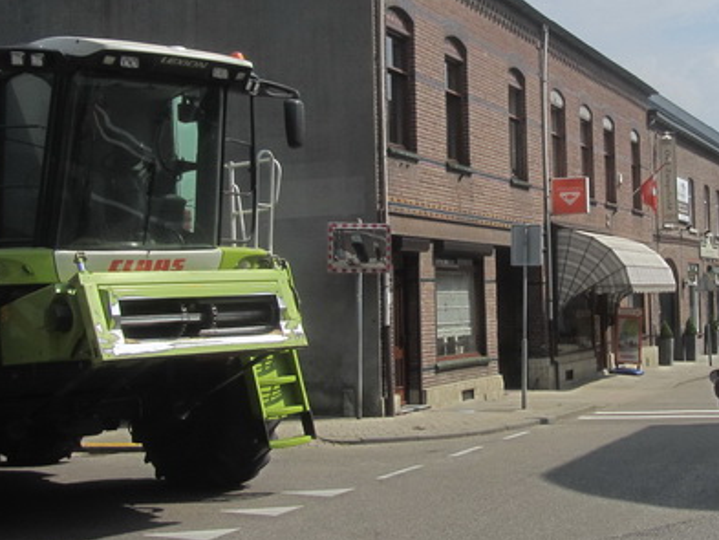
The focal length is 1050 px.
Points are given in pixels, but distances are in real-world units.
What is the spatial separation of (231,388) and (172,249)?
1.53 metres

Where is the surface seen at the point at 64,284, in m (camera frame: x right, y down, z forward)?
(-1.93, 0.10, 6.83)

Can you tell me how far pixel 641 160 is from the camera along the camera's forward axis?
29.2 meters

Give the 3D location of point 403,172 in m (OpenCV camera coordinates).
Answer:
(0.68, -1.50, 16.30)

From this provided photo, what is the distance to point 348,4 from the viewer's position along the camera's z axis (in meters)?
15.8

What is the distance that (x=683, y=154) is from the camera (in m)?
34.1

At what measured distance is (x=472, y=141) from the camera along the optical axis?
18567 millimetres

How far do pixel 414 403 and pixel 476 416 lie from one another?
5.35ft

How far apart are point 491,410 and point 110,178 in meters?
9.94

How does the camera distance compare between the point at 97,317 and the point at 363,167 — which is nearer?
the point at 97,317

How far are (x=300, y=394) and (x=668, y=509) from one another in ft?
9.62

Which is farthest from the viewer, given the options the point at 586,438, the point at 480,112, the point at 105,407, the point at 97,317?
the point at 480,112

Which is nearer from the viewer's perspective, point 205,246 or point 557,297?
point 205,246

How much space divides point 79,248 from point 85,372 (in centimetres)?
92

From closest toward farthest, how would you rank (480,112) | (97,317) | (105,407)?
(97,317), (105,407), (480,112)

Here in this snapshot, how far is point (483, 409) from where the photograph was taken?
16.6 meters

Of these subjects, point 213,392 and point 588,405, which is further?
point 588,405

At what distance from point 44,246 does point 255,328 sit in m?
1.56

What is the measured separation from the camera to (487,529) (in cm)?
726

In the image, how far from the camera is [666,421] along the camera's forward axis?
14.4 meters

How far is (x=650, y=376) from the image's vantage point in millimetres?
24915

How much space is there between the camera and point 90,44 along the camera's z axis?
23.5ft

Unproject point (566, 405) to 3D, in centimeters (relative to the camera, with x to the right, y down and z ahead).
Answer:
(341, 224, 1721)
